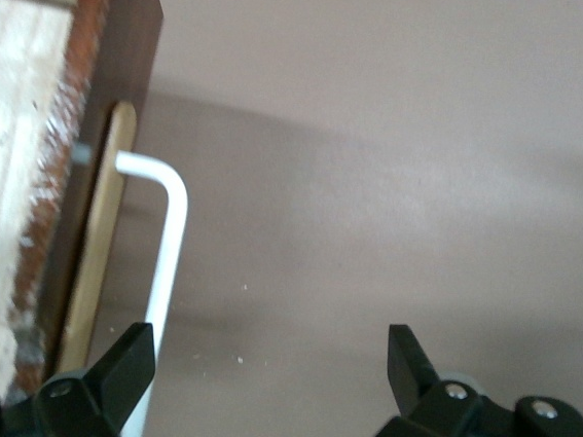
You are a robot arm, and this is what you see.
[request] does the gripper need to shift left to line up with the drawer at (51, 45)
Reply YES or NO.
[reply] YES
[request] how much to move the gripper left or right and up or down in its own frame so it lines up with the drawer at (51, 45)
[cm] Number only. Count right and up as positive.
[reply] -10.4, 12.9
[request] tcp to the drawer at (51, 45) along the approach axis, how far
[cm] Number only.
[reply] 3.1
